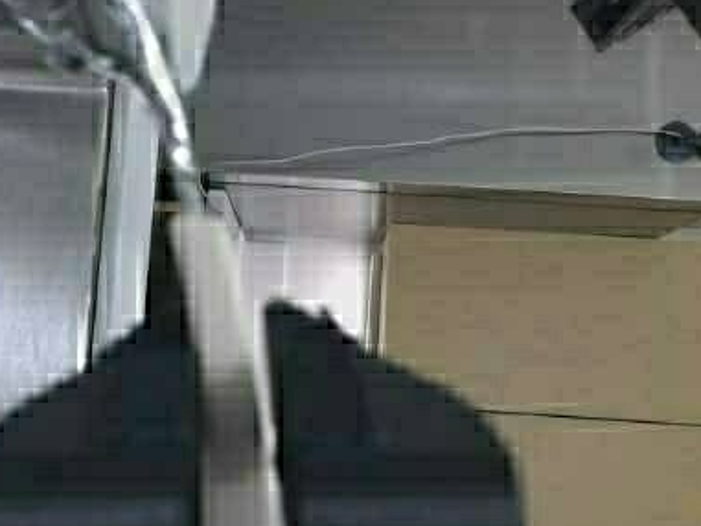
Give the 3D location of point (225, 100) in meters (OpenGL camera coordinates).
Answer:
(-0.171, 0.223, -1.673)

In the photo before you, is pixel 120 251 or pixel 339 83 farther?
pixel 339 83

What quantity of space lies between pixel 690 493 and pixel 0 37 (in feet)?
4.817

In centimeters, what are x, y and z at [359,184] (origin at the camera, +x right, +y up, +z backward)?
(1.2, 10.6, -166.6)

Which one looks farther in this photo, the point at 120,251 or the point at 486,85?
the point at 486,85

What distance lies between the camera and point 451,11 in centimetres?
167.6

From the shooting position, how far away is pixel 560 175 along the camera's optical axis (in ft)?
5.410

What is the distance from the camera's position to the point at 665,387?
1895mm

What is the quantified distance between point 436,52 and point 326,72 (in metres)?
0.151

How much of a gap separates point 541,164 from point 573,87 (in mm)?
112

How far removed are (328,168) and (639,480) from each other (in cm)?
69.3

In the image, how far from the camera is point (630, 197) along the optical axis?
1.652m

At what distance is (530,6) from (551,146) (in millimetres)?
193

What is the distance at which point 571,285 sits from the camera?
1.911m

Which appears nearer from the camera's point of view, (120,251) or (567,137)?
(120,251)

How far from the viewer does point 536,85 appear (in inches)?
65.40

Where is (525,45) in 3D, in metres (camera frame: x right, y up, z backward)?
(0.234, 0.293, -1.668)

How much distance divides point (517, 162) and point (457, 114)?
0.339 feet

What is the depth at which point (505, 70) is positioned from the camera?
5.460ft

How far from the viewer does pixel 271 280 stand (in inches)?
79.87

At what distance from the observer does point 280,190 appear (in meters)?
1.724
